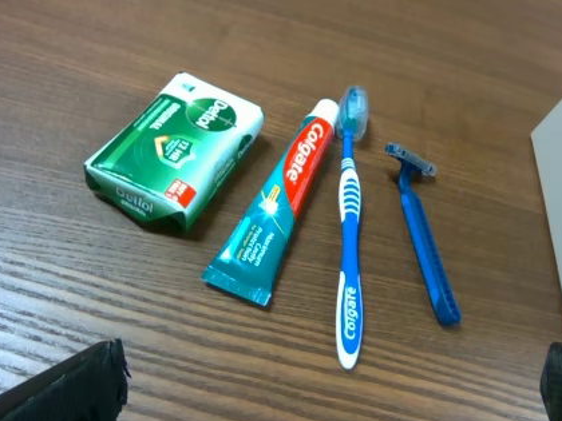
**Question:** What is the distance between pixel column 276, row 269 and pixel column 343, row 138, measured point to point? Report lengths in millimeters.
**Answer:** 107 mm.

**Question:** Give the depth of pixel column 276, row 269 relative to the camera. Report lengths in millimeters.
**Answer:** 225 mm.

**Question:** From this vantage point, how far off is pixel column 332, row 162? Report lengths in millimeters.
**Answer:** 282 mm.

**Question:** Please report the distance between the lens and pixel column 343, row 138. Report lengths in millimeters.
**Answer:** 284 mm.

**Question:** Work out how far pixel column 134, row 249 is from the camera's viewpoint. Report lengths in millimeters.
**Answer:** 226 mm.

**Question:** Is pixel column 167, row 94 at less than 560 mm from the camera?
**Answer:** Yes.

